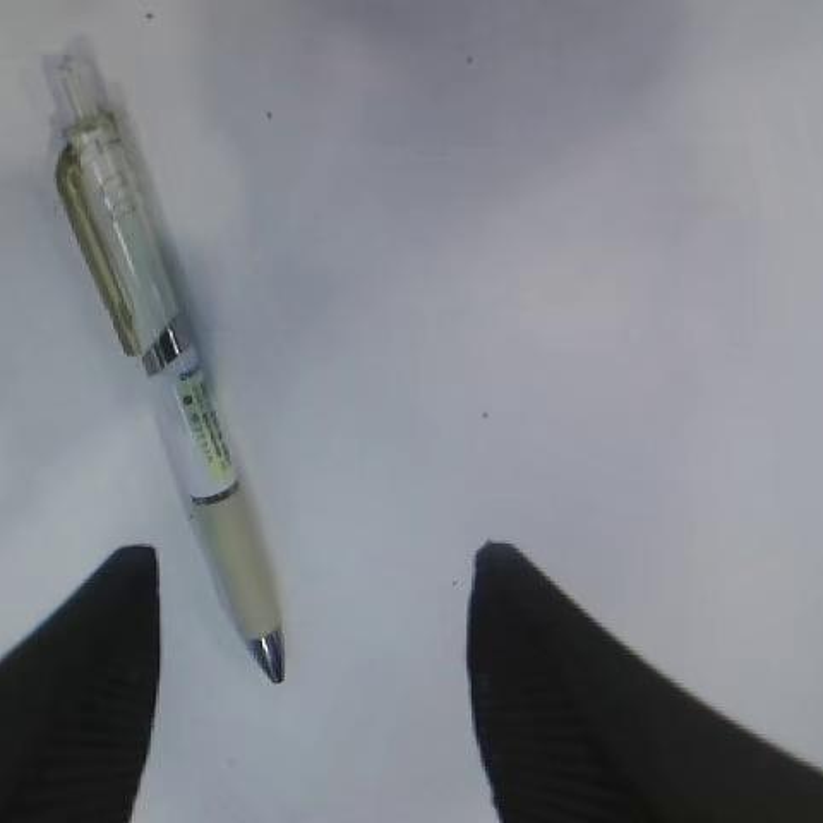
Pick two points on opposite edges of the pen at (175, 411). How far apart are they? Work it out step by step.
True size ≈ 14.5 cm
Edge pixels: (58, 68), (264, 672)
Size in pixels = √((264 − 58)² + (672 − 68)²) = 638 px
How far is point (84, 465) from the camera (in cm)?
19.3
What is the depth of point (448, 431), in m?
0.202
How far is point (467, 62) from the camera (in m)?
0.177
